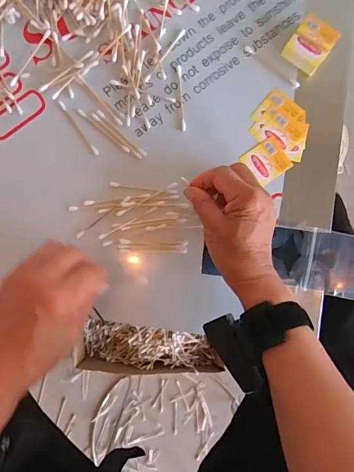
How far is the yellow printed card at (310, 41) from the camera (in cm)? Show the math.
Edges: (326, 22), (294, 66)
Physical size ≈ 5.8 cm
Apparent size = √((326 - 294)² + (66 - 22)²) = 54 px
Focal length ≈ 360 px
Depth = focal length · physical size / apparent size = 360 · 5.8 / 54 = 38.7 cm
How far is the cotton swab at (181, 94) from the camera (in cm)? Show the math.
Edges: (178, 64), (183, 132)
Physical size ≈ 7.4 cm
Apparent size = √((183 - 178)² + (132 - 64)²) = 68 px
Depth = focal length · physical size / apparent size = 360 · 7.4 / 68 = 39.2 cm
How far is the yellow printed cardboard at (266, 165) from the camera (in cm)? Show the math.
Edges: (251, 172), (282, 150)
Physical size ≈ 4.2 cm
Apparent size = √((282 - 251)² + (172 - 150)²) = 38 px
Depth = focal length · physical size / apparent size = 360 · 4.2 / 38 = 39.8 cm
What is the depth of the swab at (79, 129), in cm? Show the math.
Edges: (58, 102), (97, 155)
Physical size ≈ 7.2 cm
Apparent size = √((97 - 58)² + (155 - 102)²) = 66 px
Depth = focal length · physical size / apparent size = 360 · 7.2 / 66 = 39.3 cm
